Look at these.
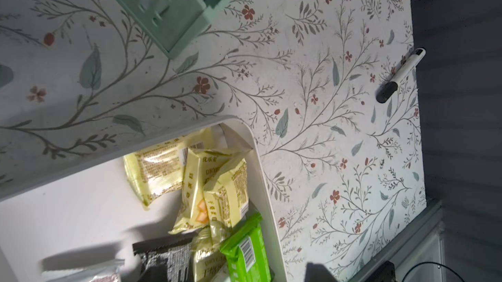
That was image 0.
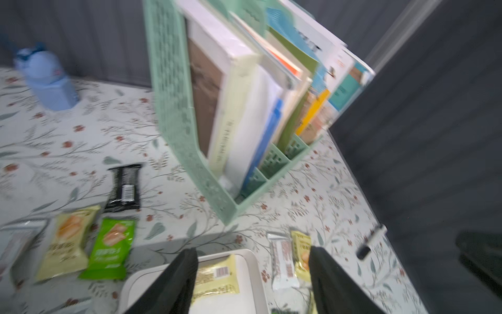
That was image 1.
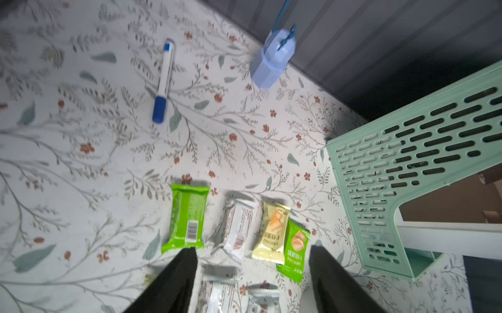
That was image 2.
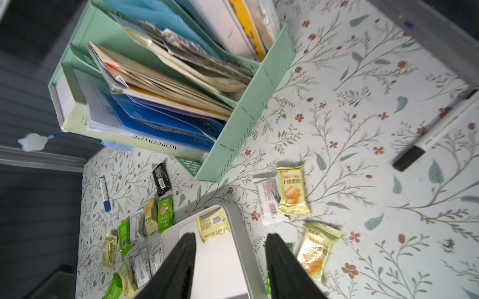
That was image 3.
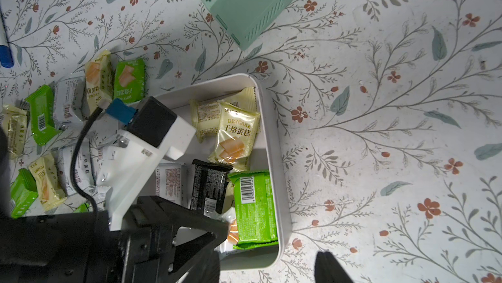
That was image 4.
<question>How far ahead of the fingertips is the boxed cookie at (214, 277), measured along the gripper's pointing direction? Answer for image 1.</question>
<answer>Approx. 0.107 metres</answer>
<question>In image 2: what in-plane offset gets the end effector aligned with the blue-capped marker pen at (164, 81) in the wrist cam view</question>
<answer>0.136 metres left / 0.062 metres up</answer>
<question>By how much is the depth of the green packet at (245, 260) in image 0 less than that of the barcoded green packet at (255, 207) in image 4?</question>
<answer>0.031 metres</answer>
